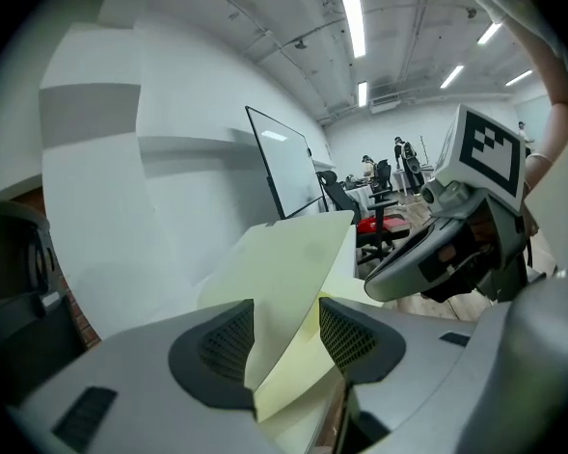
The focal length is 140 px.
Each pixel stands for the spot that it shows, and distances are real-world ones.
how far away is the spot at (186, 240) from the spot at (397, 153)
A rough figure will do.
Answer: 533 cm
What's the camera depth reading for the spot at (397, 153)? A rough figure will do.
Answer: 346 cm
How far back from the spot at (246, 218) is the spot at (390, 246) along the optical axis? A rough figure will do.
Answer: 21 cm
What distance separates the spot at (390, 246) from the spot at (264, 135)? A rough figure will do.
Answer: 159 cm
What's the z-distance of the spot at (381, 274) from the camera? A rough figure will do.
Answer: 11 cm
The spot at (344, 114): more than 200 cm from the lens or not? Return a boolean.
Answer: true
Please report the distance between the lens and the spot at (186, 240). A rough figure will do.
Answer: 71 cm
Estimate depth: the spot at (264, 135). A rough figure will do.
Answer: 100 cm
